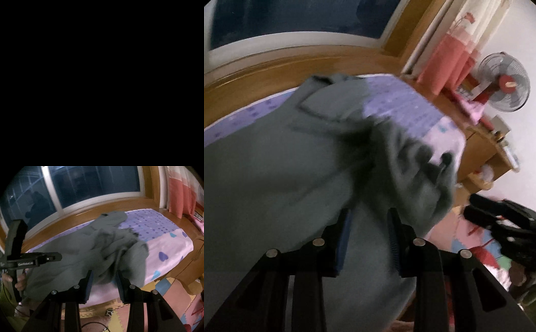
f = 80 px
What depth does the camera see the spot at column 90, row 244 at in mm? About 339 mm.
How far is the bed at column 169, row 247 from the spot at column 77, row 310 in mm? About 384 mm.
What's the z-distance of the spot at column 55, row 272 from the camera in mm? About 263 mm.
How far is the spot at column 90, row 244 to the spot at column 153, row 225 in mm? About 370 mm.
What's the depth to the bed at column 169, row 247 in mm? About 255 mm.
i need the depth for the spot at column 153, row 225
Measure in mm. About 371 mm.
i need the depth for the spot at column 63, row 202
Measure in mm. About 414 mm.
